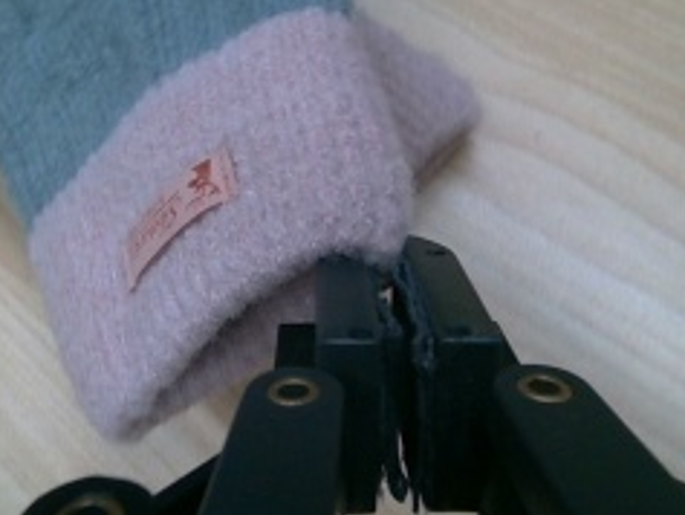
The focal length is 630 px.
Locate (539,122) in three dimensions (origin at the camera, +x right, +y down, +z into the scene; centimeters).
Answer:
(5.4, -3.7, 17.3)

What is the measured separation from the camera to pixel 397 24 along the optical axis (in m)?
0.186

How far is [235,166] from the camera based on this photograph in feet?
0.365

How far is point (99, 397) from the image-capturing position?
11.1 centimetres

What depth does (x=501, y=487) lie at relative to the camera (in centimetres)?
7.4

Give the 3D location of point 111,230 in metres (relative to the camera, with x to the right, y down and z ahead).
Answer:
(-0.047, -0.006, 0.126)

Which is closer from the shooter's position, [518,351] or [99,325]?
[99,325]

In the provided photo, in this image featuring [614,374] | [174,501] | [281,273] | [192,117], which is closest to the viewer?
[174,501]

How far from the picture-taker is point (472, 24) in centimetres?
18.5

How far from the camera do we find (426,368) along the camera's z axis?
0.258 feet

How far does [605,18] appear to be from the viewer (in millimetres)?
182

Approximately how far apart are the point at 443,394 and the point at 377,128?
53 millimetres

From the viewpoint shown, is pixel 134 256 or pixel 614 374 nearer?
pixel 134 256

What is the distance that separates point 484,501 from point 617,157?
120mm

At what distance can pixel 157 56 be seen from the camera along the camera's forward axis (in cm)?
14.3

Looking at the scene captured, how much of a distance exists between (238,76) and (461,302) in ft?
0.225

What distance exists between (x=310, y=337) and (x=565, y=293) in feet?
0.296

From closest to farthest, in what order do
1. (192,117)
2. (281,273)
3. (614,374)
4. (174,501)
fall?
(174,501) → (281,273) → (192,117) → (614,374)

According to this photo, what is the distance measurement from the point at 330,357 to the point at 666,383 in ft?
0.351

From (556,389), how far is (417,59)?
0.384ft

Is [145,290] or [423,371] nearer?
[423,371]

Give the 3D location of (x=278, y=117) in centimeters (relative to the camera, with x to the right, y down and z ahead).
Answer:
(-1.2, -2.6, 11.4)

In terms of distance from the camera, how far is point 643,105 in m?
0.172
